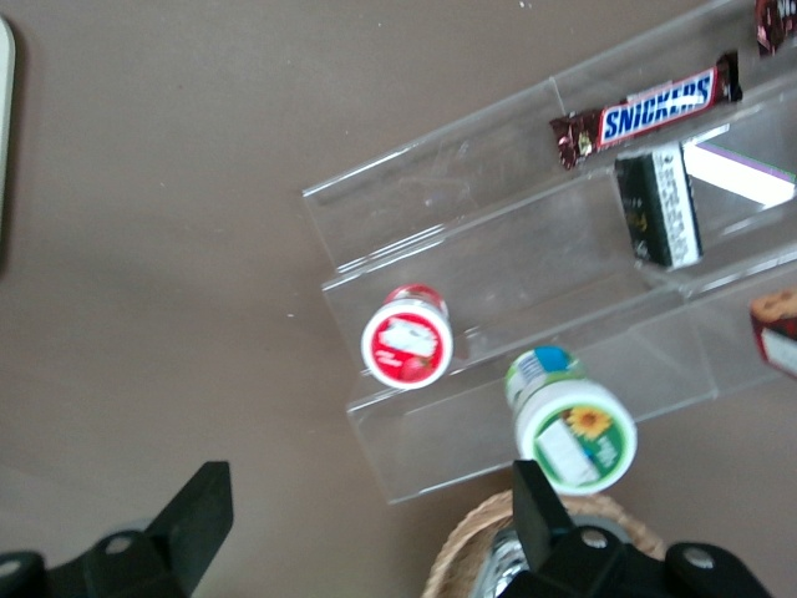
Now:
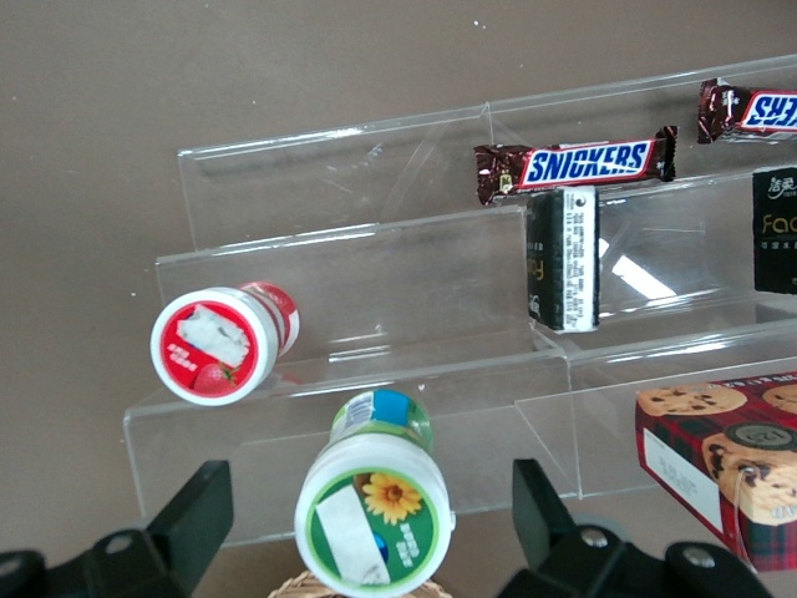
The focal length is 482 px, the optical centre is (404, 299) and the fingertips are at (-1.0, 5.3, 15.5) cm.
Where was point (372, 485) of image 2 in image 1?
[573, 416]
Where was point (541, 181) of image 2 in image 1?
[617, 136]
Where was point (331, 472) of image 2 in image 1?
[542, 414]
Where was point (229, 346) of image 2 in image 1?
[422, 342]
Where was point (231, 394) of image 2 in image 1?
[430, 376]
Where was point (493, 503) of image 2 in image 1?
[644, 414]
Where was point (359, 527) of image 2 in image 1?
[570, 446]
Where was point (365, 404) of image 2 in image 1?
[530, 361]
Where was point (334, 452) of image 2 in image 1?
[536, 401]
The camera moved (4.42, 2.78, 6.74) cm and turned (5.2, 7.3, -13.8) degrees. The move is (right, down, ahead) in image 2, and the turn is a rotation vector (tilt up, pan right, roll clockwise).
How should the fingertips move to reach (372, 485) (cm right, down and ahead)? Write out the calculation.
Match in image 1: (573, 416)
Lens distortion: small
Corrected for the turn = (573, 416) rotated by (-5.2, -7.3, 13.8) degrees = (474, 489)
Disparity in x = 474 − 372 = 102 px
Pixels from centre = 474 − 404 = 70 px
Depth = (focal length × move right − pixels from centre × move ahead) ÷ disparity = (482 × 4.42 − 70 × 6.74) ÷ 102 = (2130.44 − 471.8) ÷ 102 = 1658.64 ÷ 102 = 16.3 cm
Right of the camera = (x − centre x) × depth ÷ focal length = (372 − 404) × 16.3 ÷ 482 = -1.1 cm
Down from the camera = (y − centre y) × depth ÷ focal length = (485 − 299) × 16.3 ÷ 482 = 6.3 cm
Offset = (right, down, depth) − fingertips = (-1.1, 6.3, 16.3) − (-1.0, 5.3, 15.5) = (-0.1, 1.0, 0.8) cm
Between the fingers? maybe
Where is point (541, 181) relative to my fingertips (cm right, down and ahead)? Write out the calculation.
Match in image 1: (617, 136)
Lens distortion: small
Corrected for the turn = (617, 136) rotated by (-5.2, -7.3, 13.8) degrees = (569, 234)
Disparity in y = 234 − 181 = 53 px
Pixels from centre = 234 − 299 = -65 px
Depth = (focal length × move down − pixels from centre × move ahead) ÷ disparity = (482 × 2.78 − (-65) × 6.74) ÷ 53 = (1339.96 − (-438.1)) ÷ 53 = 1778.06 ÷ 53 = 33.5 cm
Right of the camera = (x − centre x) × depth ÷ focal length = (541 − 404) × 33.5 ÷ 482 = 9.5 cm
Down from the camera = (y − centre y) × depth ÷ focal length = (181 − 299) × 33.5 ÷ 482 = -8.2 cm
Offset = (right, down, depth) − fingertips = (9.5, -8.2, 33.5) − (-1.0, 5.3, 15.5) = (10.5, -13.5, 18.0) cm
Between the fingers? no
